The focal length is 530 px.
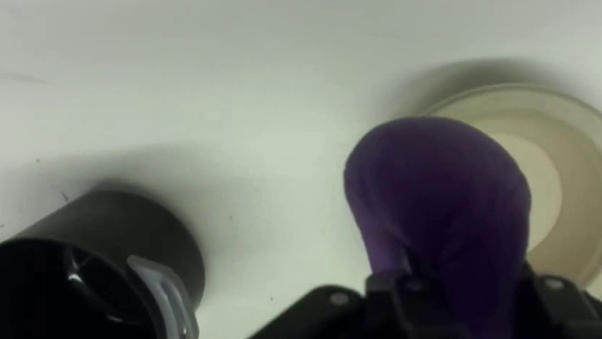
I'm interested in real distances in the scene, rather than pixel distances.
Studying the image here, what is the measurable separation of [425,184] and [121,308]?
289mm

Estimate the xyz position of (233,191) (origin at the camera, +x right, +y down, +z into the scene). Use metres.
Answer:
(-0.044, 0.015, 0.354)

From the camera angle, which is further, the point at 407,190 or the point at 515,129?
the point at 515,129

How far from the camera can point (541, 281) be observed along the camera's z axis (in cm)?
12.2

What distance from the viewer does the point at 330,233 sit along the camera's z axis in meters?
0.353

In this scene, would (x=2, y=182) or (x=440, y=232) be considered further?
(x=2, y=182)

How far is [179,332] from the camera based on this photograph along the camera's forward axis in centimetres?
29.5

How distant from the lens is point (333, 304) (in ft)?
0.380

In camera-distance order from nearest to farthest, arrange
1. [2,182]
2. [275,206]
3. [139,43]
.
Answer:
[139,43] < [275,206] < [2,182]

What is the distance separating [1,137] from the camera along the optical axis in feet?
1.197

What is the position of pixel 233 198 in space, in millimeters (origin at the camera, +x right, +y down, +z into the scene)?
(-44, 20, 355)

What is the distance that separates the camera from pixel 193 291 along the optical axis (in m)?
0.344

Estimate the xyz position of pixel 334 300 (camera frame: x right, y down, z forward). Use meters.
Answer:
(0.008, 0.029, 0.117)

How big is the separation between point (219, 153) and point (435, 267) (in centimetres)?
23.2

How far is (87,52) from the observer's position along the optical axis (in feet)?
1.107

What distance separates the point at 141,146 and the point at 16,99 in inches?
3.18

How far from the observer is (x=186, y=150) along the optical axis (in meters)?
0.349

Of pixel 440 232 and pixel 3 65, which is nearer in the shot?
pixel 440 232

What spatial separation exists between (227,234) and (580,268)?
228 millimetres

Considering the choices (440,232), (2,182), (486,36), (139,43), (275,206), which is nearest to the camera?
(440,232)

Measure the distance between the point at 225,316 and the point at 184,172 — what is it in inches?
4.36

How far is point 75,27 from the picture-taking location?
0.333 m

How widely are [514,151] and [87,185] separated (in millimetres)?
276
